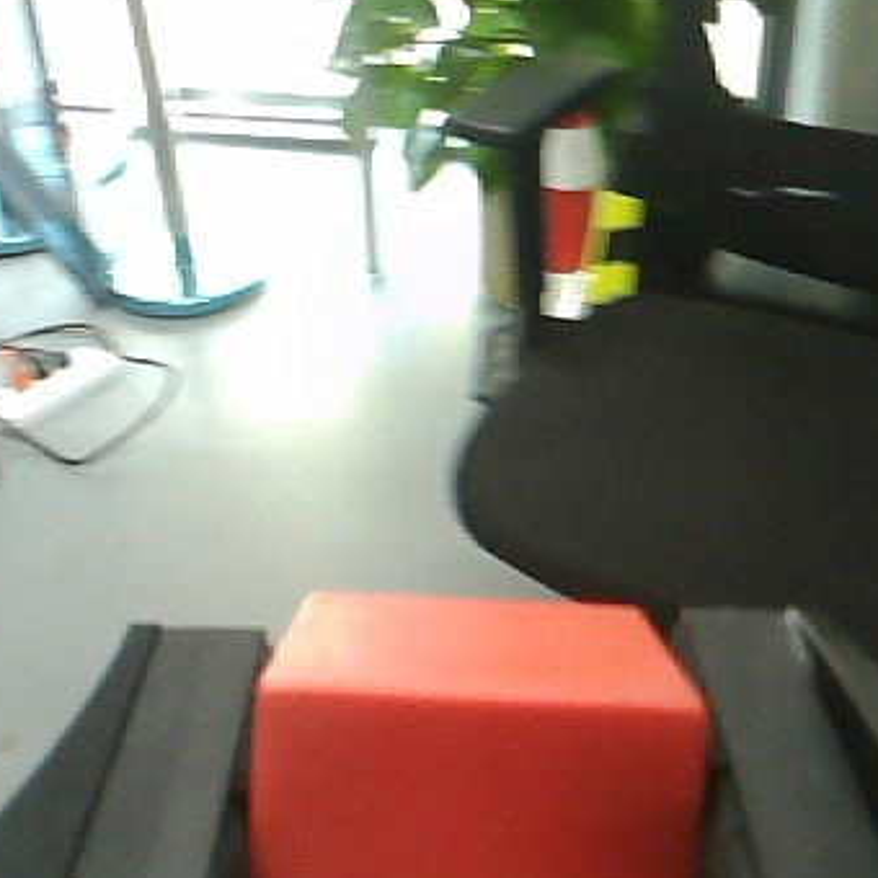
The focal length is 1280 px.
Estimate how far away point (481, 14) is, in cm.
186.5
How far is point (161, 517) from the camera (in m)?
1.728
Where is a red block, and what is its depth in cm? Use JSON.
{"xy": [476, 770], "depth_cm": 9.0}
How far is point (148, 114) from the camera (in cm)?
208.5
